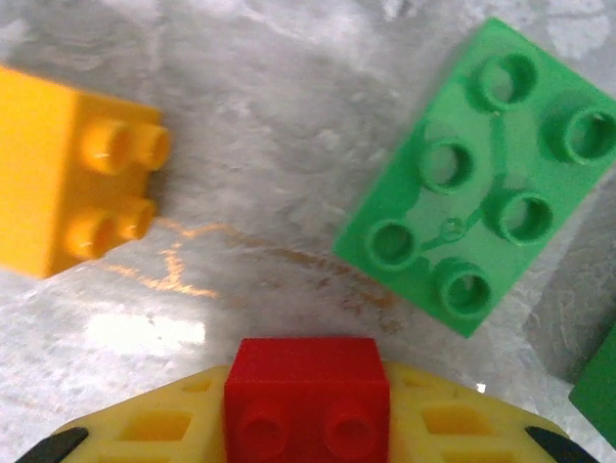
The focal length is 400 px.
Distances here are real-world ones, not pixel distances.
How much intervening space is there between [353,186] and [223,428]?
0.06 metres

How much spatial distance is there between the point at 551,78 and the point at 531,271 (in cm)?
4.4

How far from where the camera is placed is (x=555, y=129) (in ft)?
0.22

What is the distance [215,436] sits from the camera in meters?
0.06

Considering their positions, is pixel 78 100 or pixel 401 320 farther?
pixel 401 320

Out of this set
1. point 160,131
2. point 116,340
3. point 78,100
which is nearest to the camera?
point 78,100

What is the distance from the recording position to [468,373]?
98mm

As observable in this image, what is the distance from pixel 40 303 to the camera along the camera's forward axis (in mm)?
101

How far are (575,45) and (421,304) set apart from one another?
62 millimetres

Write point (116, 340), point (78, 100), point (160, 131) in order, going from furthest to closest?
1. point (116, 340)
2. point (160, 131)
3. point (78, 100)

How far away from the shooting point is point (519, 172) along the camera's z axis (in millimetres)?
69

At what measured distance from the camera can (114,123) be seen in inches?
2.58

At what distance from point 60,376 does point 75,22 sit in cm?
8.8

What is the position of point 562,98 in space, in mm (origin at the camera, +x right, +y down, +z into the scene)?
(42, -22, 67)

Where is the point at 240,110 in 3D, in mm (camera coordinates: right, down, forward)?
(-15, -27, 89)

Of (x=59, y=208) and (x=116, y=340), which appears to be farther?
(x=116, y=340)

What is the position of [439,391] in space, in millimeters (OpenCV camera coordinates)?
(25, 30, 76)

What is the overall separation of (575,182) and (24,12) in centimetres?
11.8

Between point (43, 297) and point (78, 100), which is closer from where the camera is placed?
point (78, 100)

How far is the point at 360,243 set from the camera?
7.3 centimetres

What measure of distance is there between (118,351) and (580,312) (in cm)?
11.4

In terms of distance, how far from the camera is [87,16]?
0.284 feet

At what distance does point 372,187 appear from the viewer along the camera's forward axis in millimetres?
72
